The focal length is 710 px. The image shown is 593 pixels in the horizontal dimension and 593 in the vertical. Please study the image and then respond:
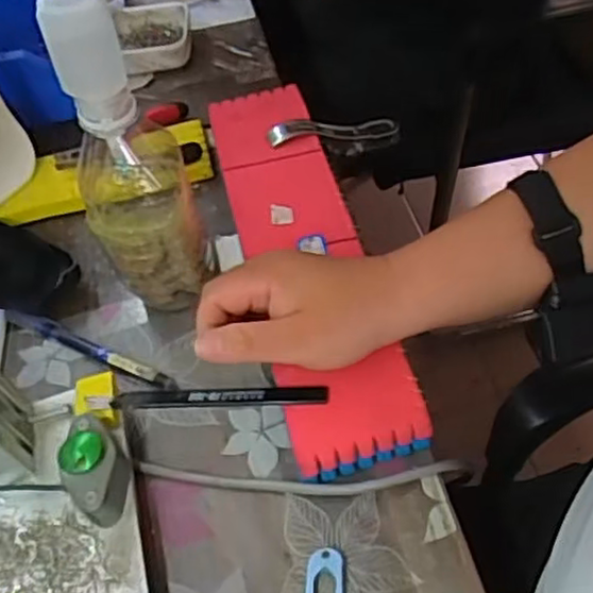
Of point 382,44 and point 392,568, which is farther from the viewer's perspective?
point 382,44

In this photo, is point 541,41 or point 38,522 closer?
point 38,522

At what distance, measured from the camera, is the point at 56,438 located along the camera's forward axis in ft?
1.524

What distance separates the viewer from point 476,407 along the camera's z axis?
1.216 meters

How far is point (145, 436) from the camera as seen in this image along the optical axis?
0.471 metres

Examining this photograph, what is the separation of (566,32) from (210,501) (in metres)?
0.640

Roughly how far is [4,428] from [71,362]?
10.3 centimetres

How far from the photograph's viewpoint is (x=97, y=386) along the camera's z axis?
463 millimetres

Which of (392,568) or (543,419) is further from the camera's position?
(543,419)

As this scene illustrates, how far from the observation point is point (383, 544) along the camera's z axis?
40.3 cm

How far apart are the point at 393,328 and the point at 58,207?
0.317 meters

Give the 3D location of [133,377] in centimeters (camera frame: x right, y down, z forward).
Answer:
(-10.3, 5.2, 49.2)

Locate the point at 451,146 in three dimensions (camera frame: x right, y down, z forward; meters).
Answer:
(0.199, -0.194, 0.892)

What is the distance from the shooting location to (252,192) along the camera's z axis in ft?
1.816

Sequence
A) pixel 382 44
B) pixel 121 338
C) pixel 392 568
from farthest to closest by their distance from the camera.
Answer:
pixel 382 44, pixel 121 338, pixel 392 568

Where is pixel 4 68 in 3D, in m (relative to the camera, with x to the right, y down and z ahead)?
(-0.231, -0.186, 0.611)

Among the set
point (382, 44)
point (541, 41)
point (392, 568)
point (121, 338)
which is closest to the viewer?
point (392, 568)

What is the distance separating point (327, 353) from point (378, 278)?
0.053m

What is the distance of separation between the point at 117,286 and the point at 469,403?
81.3cm

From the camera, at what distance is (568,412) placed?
18.43 inches

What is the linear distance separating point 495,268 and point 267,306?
0.441ft

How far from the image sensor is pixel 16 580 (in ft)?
1.337

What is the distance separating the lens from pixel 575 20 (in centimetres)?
74.9
